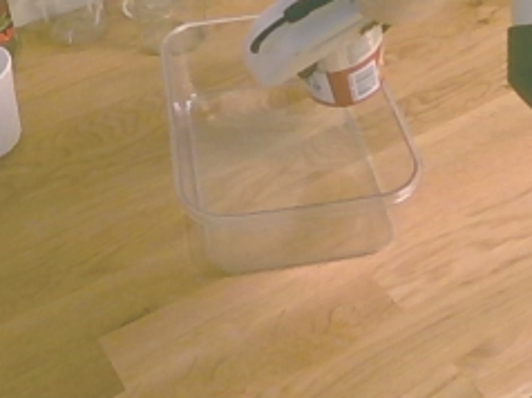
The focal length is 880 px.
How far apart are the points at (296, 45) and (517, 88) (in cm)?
14.3
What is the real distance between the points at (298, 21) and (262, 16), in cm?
2.8
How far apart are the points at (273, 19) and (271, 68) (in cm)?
3.5
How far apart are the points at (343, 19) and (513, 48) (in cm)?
12.5
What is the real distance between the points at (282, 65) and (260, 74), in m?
0.027
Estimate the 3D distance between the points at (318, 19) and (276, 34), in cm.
3.0
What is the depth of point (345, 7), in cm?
55.1
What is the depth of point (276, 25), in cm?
52.9
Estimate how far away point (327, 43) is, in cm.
58.2
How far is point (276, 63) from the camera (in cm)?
55.6
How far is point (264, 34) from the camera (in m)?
0.532
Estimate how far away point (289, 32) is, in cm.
54.4
